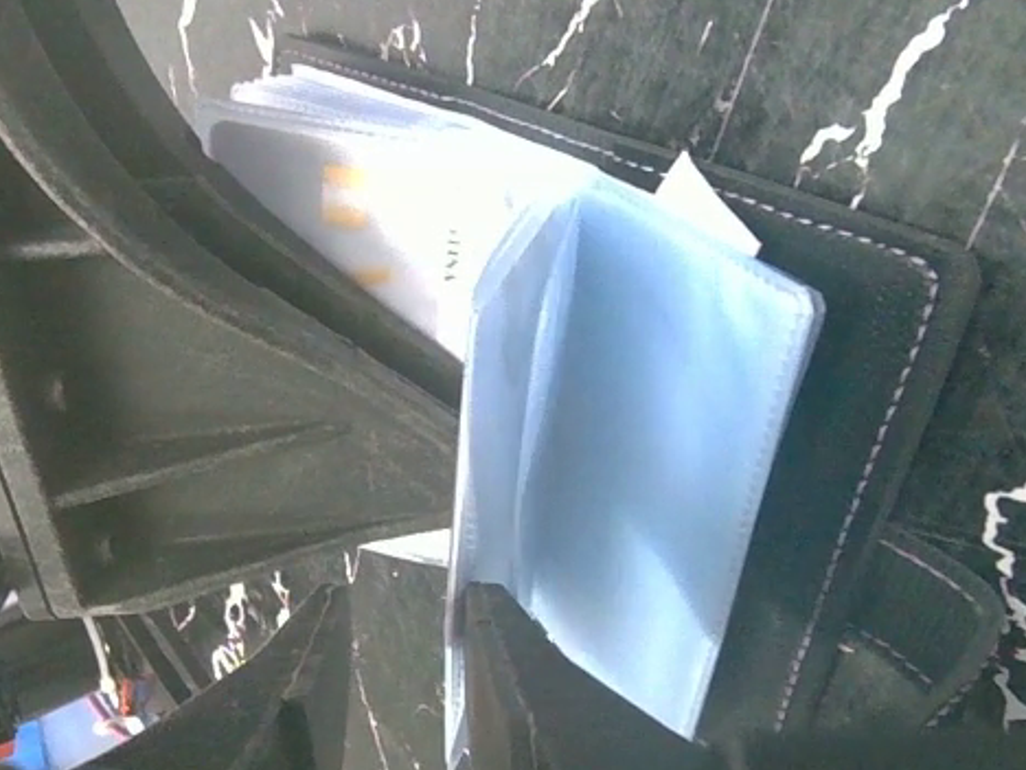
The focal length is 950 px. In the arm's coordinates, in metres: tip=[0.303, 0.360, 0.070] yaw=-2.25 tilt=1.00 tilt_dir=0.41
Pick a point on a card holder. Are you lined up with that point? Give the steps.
Card holder: pixel (891, 275)
Spot straight below the gripper: (539, 541)
Gap right in the picture ≈ 0.041 m
Gap up in the picture ≈ 0.053 m
Picture right, in the arm's axes = (cos(yaw), sin(yaw)) = (cos(-2.25), sin(-2.25)) = (-0.628, -0.778)
Picture up, in the arm's axes = (-sin(yaw), cos(yaw)) = (0.778, -0.628)
Move = gap right · picture right + gap up · picture up = 0.041 · (-0.628, -0.778) + 0.053 · (0.778, -0.628) = (0.015, -0.065) m
New position = tip + move = (0.303, 0.360) + (0.015, -0.065) = (0.318, 0.295) m
Length of the move = √(0.015² + (-0.065)²) = 0.067 m
Lined up (within 0.02 m)? 0.067 ≥ 0.02, so no
